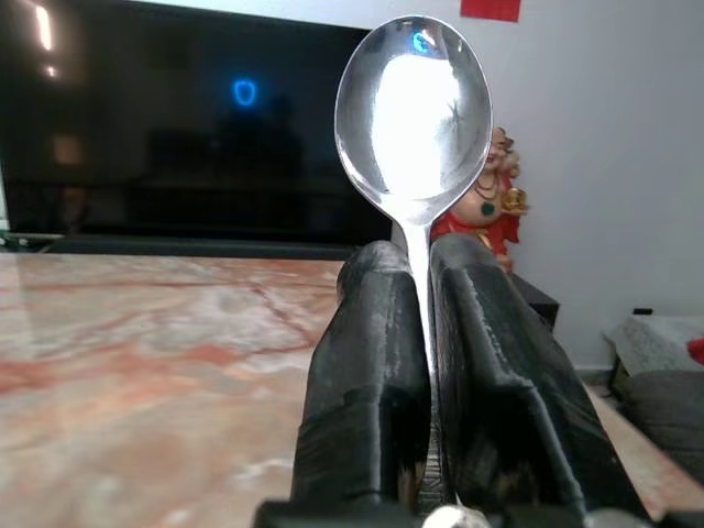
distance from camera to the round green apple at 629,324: not in frame
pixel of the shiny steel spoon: 415,105
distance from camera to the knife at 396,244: not visible
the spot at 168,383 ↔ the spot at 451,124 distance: 41.6 cm
